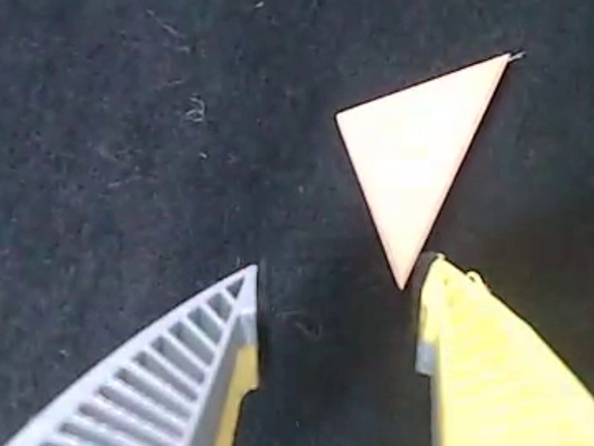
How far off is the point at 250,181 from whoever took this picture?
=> In camera coordinates, the point at 250,181 has a depth of 15.0 centimetres.
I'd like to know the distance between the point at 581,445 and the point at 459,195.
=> The direct distance between the point at 581,445 and the point at 459,195 works out to 6.8 centimetres.
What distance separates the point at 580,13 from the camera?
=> The point at 580,13 appears at a camera distance of 14.9 centimetres.
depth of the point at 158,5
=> In camera coordinates, the point at 158,5 has a depth of 15.0 centimetres.
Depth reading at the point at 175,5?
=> From the lens, the point at 175,5 is about 15.0 centimetres away.
